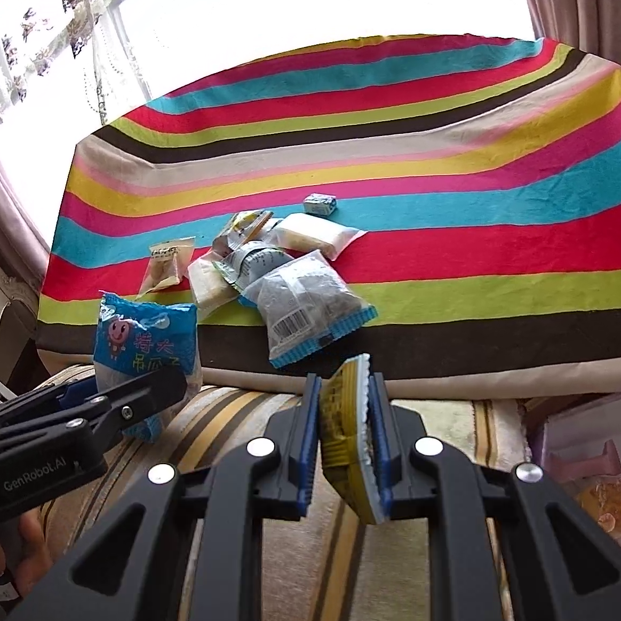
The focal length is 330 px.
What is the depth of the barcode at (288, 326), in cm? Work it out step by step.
Real span ~ 2.5 cm
Endpoints: (275, 334), (307, 316)
Span in pixels = sqrt((307 - 275)**2 + (334 - 316)**2) = 37 px
Distance from the camera = focal length * real span / span in pixels = 330 * 2.5 / 37 = 22.3 cm
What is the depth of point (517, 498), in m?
0.06
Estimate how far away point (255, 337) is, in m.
0.26
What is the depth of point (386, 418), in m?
0.09
